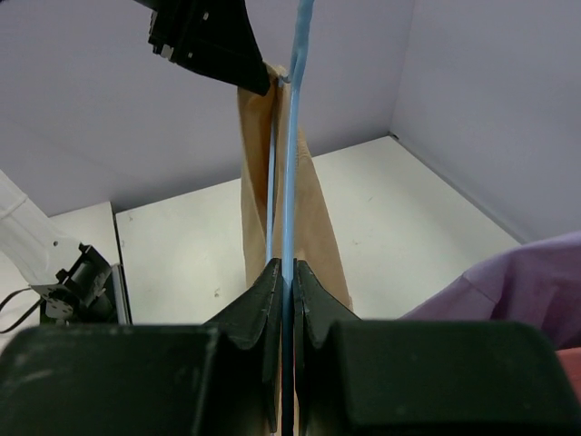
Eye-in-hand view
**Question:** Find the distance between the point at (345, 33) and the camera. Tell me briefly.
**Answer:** Around 75.3 centimeters.

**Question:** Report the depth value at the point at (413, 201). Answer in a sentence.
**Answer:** The camera is 76.9 centimeters from the point at (413, 201).

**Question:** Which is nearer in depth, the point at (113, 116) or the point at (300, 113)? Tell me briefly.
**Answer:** The point at (113, 116), I think.

